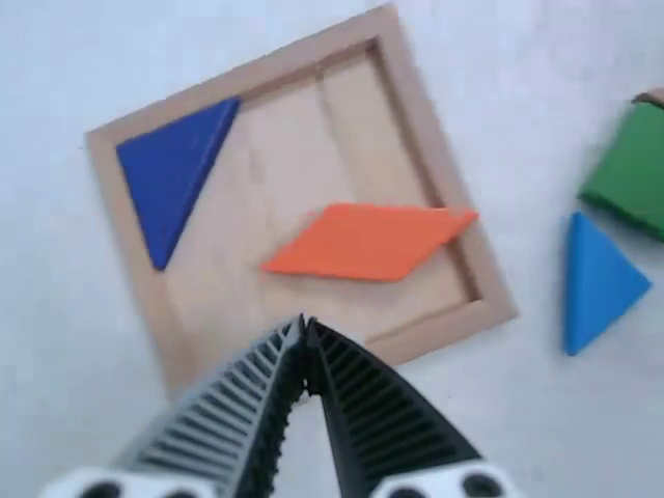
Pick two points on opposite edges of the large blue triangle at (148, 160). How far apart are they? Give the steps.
Actual span ≈ 3.4 cm
Edge pixels: (117, 146), (201, 185)
Span in the image = sqrt((201 - 117)^2 + (185 - 146)^2) = 93 px
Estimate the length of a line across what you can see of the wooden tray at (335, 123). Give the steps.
Actual span ≈ 11.9 cm
Edge pixels: (135, 287), (452, 160)
Span in the image = sqrt((452 - 135)^2 + (287 - 160)^2) = 341 px
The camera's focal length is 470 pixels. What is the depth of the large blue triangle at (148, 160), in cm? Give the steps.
Depth = focal length * actual span / span in the image = 470 * 3.4 / 93 = 17.2 cm
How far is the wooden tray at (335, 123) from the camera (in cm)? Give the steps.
Depth = focal length * actual span / span in the image = 470 * 11.9 / 341 = 16.4 cm
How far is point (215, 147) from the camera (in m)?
0.17
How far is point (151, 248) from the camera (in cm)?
16.9
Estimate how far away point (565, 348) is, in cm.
15.3
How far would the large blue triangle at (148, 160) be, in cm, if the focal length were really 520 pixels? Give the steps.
Depth = focal length * actual span / span in the image = 520 * 3.4 / 93 = 19.0 cm
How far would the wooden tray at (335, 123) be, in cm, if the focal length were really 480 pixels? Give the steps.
Depth = focal length * actual span / span in the image = 480 * 11.9 / 341 = 16.8 cm
